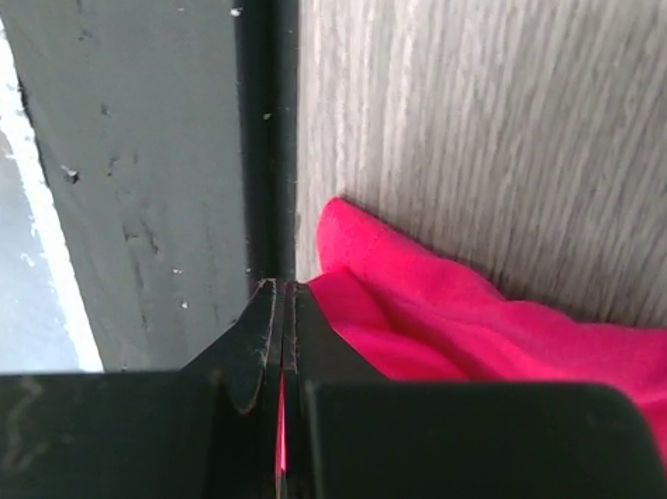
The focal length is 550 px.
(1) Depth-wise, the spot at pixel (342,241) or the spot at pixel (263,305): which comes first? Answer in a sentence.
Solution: The nearer one is the spot at pixel (263,305).
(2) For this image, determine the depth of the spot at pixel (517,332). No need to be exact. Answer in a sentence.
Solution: It's about 14 centimeters away.
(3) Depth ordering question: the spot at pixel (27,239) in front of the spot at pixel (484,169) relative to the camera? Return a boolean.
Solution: false
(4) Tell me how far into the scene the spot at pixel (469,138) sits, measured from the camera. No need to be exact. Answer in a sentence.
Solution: The depth is 13 centimeters.
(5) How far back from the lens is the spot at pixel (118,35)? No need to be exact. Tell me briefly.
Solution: Somewhere near 17 centimeters.
